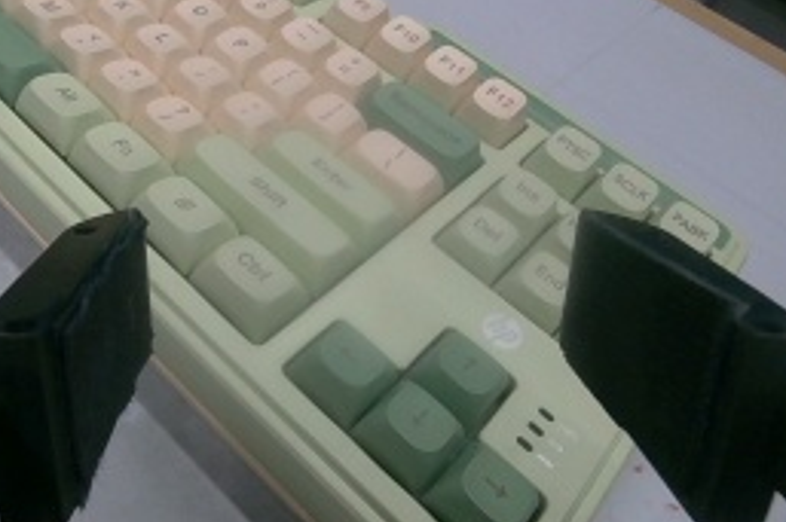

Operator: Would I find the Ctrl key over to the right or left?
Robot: left
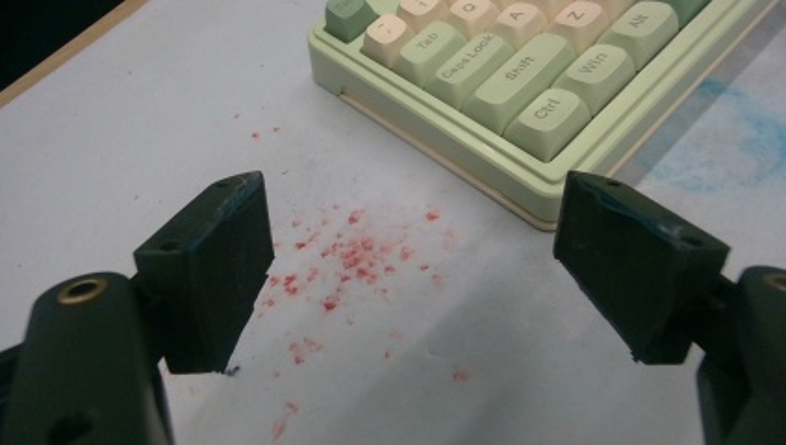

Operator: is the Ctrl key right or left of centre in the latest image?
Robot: right
